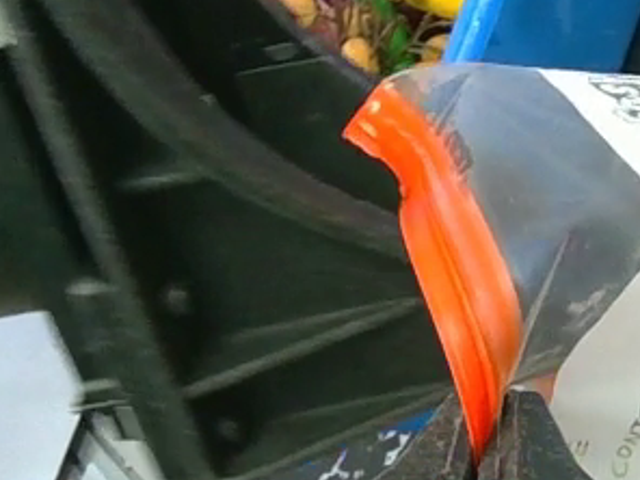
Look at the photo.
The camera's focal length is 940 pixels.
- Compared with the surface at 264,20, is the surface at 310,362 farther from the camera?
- no
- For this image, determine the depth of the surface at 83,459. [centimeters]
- 78.6 centimetres
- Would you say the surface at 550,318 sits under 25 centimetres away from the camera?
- yes
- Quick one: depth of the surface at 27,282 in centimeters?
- 20.5 centimetres
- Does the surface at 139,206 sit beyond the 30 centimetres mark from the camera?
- no
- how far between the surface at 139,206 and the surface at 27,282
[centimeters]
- 4.4 centimetres
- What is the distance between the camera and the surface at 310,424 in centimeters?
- 19.3 centimetres
